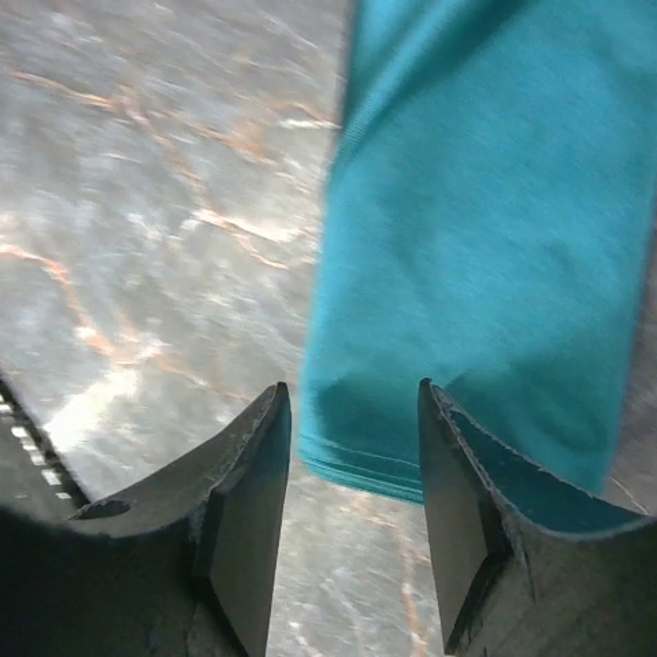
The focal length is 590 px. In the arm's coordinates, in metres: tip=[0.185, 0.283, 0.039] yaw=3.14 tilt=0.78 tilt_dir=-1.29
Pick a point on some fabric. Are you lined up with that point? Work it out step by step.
Fabric: at (509, 103)
Spot straight below the gripper: (378, 375)
Gap right in the image ≈ 0.035 m
Gap up in the image ≈ 0.075 m
Image right, in the arm's axes = (cos(yaw), sin(yaw)) = (cos(3.14), sin(3.14)) = (-1.000, 0.002)
Image up, in the arm's axes = (-sin(yaw), cos(yaw)) = (-0.002, -1.000)
Move = gap right × image right + gap up × image up = 0.035 × (-1.000, 0.002) + 0.075 × (-0.002, -1.000) = (-0.035, -0.075) m
Goal = tip + move = (0.185, 0.283) + (-0.035, -0.075) = (0.150, 0.208) m
Distance to move = √((-0.035)² + (-0.075)²) = 0.083 m
Lined up (within 0.02 m)? 0.083 ≥ 0.02, so no
